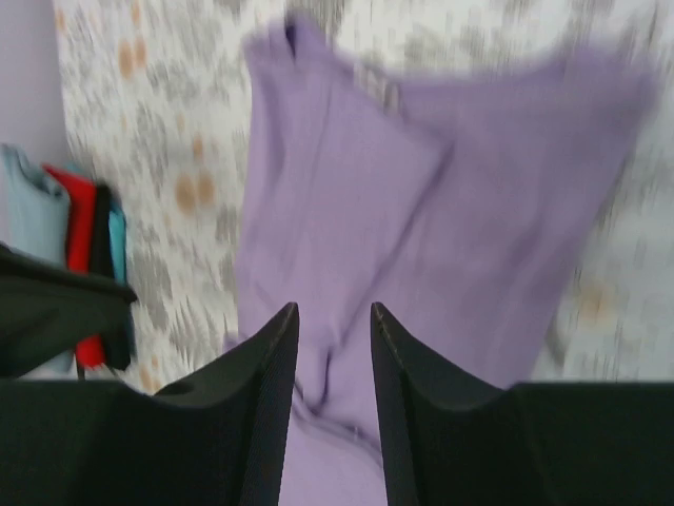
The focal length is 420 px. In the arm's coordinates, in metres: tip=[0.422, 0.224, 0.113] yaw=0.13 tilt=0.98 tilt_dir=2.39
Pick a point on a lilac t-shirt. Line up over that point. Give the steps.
Lilac t-shirt: at (440, 199)
Where the gripper would land: (463, 270)
Offset right in the picture ~ -0.014 m
Offset up in the picture ~ 0.036 m
Picture right, in the arm's axes = (cos(yaw), sin(yaw)) = (cos(0.13), sin(0.13)) = (0.992, 0.130)
Picture up, in the arm's axes = (-sin(yaw), cos(yaw)) = (-0.130, 0.992)
Move = offset right * picture right + offset up * picture up = -0.014 * (0.992, 0.130) + 0.036 * (-0.130, 0.992) = (-0.019, 0.034) m
Goal = tip + move = (0.422, 0.224) + (-0.019, 0.034) = (0.403, 0.258) m
Distance to move = sqrt((-0.019)**2 + 0.034**2) = 0.039 m
Lined up before the move (within 0.02 m)? 0.039 >= 0.02, so no
